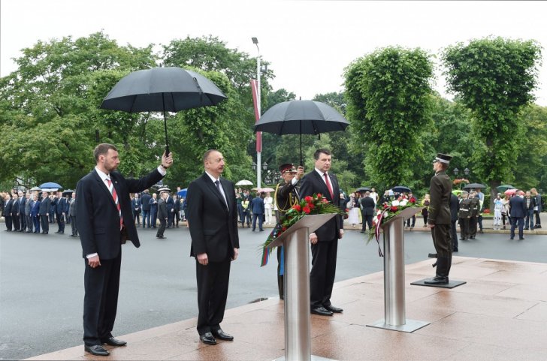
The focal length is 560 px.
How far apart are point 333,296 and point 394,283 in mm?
2095

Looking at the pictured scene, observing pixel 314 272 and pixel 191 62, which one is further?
pixel 191 62

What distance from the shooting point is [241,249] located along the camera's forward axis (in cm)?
1667

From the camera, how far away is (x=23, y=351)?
5867 millimetres

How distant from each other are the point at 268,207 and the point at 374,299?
21628mm

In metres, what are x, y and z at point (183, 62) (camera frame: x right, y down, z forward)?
(-7.01, -9.22, 43.41)

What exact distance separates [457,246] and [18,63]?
1331 inches

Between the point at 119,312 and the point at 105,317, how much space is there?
7.91ft

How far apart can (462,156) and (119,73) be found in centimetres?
2679

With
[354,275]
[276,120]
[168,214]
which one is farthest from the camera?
[168,214]

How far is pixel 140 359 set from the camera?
510cm

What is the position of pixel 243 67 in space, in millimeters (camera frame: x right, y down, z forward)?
(-2460, -9405, 46062)

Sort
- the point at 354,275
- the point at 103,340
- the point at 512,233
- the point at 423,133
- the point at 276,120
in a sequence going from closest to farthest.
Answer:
the point at 103,340 → the point at 276,120 → the point at 354,275 → the point at 512,233 → the point at 423,133

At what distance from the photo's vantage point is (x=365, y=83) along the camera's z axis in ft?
105

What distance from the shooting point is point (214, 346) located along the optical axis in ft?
18.1

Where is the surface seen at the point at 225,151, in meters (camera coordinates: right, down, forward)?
(-3.23, -1.93, 37.59)

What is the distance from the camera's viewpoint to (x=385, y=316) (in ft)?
20.8

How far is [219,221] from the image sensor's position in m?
5.66

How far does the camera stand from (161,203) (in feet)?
78.4

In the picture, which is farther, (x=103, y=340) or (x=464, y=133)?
(x=464, y=133)

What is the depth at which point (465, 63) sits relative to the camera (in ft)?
99.6

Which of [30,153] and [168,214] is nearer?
[168,214]

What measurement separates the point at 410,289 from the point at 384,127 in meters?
23.9
